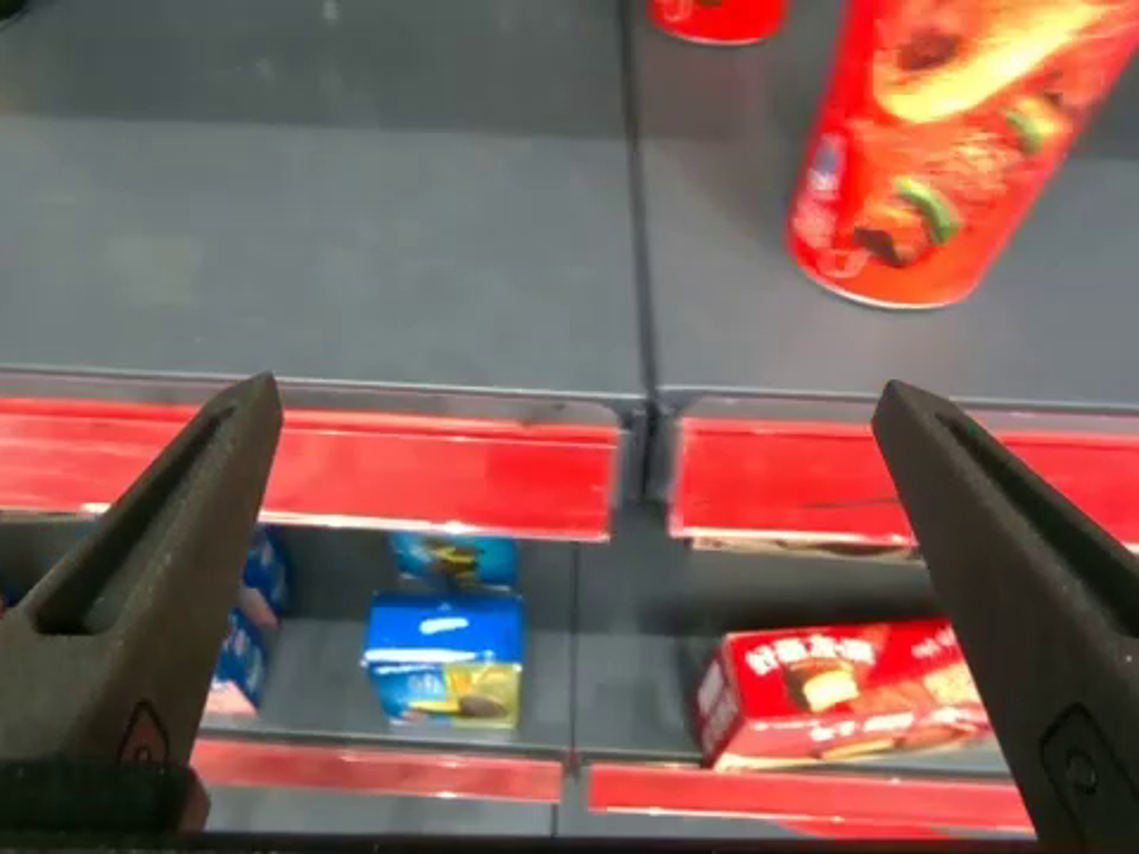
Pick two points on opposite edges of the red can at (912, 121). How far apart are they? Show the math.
Actual span ≈ 6.5 cm
Endpoints: (827, 97), (1060, 165)
Apparent span = √((1060 - 827)² + (165 - 97)²) = 243 px
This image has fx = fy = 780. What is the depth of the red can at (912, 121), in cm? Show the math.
Distance = focal length × actual span / apparent span = 780 × 6.5 / 243 = 20.9 cm
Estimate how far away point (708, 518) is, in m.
0.241
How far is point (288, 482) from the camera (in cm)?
24.4
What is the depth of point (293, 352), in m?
0.242
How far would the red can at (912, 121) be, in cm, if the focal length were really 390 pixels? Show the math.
Distance = focal length × actual span / apparent span = 390 × 6.5 / 243 = 10.4 cm
